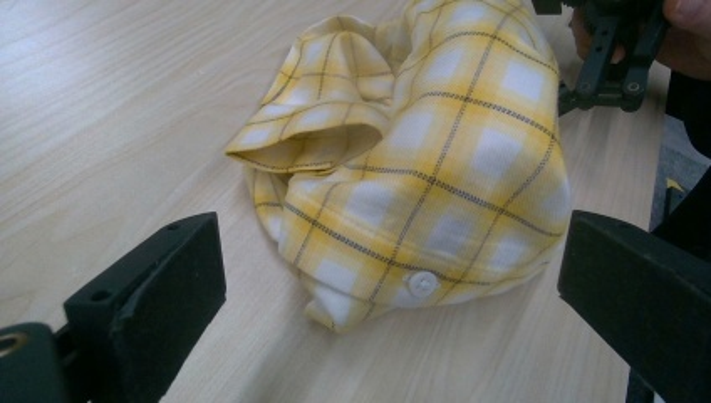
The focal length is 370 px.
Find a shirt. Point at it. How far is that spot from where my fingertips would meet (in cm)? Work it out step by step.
Where the fingertips would meet: at (386, 225), depth ≈ 11.4 cm
Shirt: at (436, 168), depth ≈ 11.1 cm
Forward = object depth - fingertip depth = 11.1 - 11.4 = -0.3 cm
Right of the fingertips ≈ 1.5 cm
Down from the fingertips ≈ -1.8 cm
Straight-line distance = √(forward² + right² + down²) = √((-0.3)² + 1.5² + (-1.8)²) = 2.4 cm
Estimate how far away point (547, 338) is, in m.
0.175
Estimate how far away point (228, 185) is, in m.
0.185
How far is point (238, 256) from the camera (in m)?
0.167
